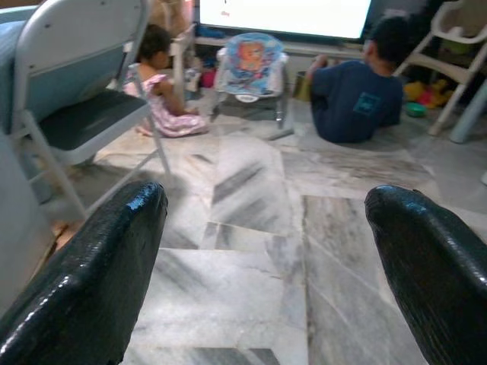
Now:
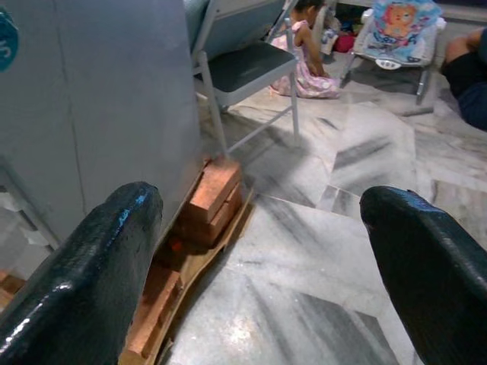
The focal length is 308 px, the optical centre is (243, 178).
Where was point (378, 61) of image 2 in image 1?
[238, 96]
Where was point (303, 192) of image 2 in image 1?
[185, 235]
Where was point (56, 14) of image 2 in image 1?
out of view
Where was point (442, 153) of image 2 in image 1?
[306, 169]
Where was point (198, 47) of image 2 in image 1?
[18, 107]
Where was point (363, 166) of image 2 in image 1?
[240, 195]
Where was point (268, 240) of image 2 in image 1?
[151, 298]
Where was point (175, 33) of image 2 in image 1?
out of view
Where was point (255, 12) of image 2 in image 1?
[87, 63]
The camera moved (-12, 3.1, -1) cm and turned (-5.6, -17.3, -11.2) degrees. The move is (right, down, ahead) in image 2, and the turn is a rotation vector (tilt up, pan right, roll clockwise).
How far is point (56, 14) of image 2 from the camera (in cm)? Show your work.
Match in image 1: out of view, so can't triangulate
Estimated depth ≈ 34.6 cm
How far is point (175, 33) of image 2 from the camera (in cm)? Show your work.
Match in image 1: out of view, so can't triangulate
Estimated depth ≈ 59.5 cm
